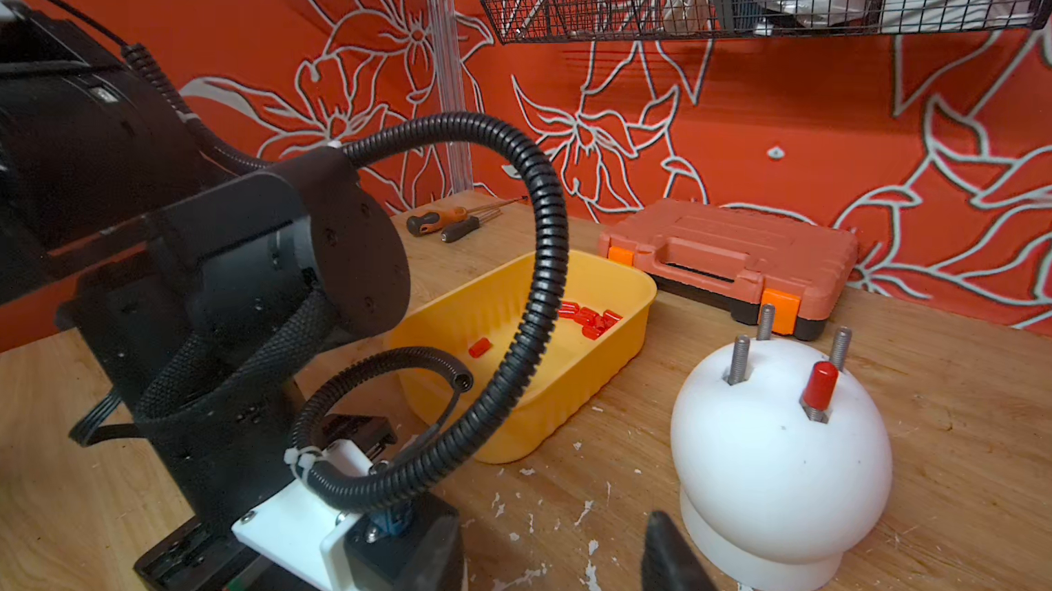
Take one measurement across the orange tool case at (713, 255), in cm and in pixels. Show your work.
True span ~ 26.8 cm
Opposite edges: (611, 227), (841, 290)
Span in pixels = sqrt((841 - 611)**2 + (290 - 227)**2) = 238 px
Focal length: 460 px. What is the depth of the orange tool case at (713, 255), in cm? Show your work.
Distance = focal length * true span / span in pixels = 460 * 26.8 / 238 = 51.8 cm
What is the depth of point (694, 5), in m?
0.48
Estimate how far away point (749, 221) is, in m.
0.61
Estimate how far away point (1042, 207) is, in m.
0.47
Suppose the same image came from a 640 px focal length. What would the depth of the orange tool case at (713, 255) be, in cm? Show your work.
Distance = focal length * true span / span in pixels = 640 * 26.8 / 238 = 72.1 cm
